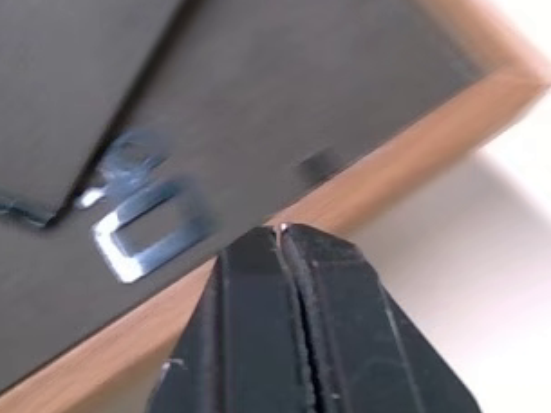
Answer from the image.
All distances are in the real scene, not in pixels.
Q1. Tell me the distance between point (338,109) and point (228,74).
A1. 0.025 meters

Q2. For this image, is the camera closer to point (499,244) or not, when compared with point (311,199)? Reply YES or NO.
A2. NO

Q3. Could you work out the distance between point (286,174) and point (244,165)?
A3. 0.009 meters

